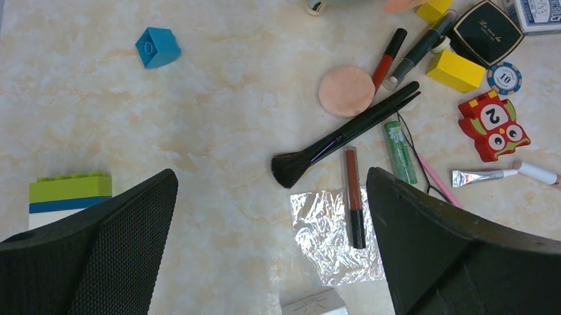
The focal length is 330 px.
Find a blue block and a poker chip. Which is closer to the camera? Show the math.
Blue block: at (160, 51), depth ≈ 33.5 cm
Poker chip: at (503, 74), depth ≈ 37.4 cm
Depths: 33.5 < 37.4
Answer: blue block
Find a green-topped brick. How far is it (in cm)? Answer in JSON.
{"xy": [61, 188], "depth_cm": 30.6}
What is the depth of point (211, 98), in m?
0.359
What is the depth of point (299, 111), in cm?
36.0
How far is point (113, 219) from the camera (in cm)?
8.9
